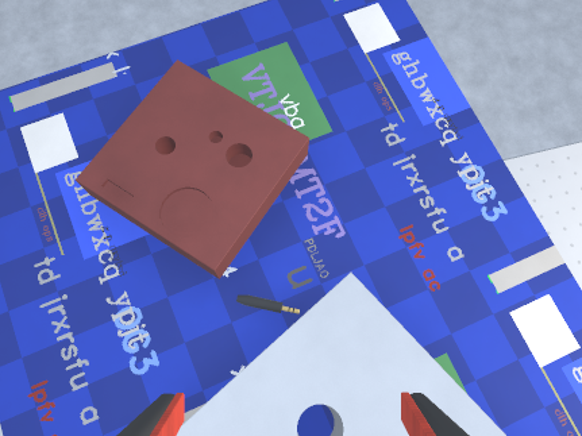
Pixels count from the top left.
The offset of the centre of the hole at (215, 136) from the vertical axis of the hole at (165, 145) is 0.040 metres.
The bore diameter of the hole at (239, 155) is 0.021 metres.
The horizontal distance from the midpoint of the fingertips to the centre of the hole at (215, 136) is 0.202 metres.
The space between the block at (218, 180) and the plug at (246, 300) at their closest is 0.020 metres.
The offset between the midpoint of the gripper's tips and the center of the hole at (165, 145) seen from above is 0.209 metres.
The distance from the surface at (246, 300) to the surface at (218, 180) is 0.094 metres.
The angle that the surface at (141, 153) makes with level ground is 0°.
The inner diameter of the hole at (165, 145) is 0.016 metres.
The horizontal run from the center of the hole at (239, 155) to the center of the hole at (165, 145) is 0.058 metres.
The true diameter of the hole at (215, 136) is 0.011 metres.
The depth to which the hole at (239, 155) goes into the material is 0.018 metres.
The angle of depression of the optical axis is 71°.
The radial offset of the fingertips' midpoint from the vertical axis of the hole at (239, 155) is 0.183 metres.
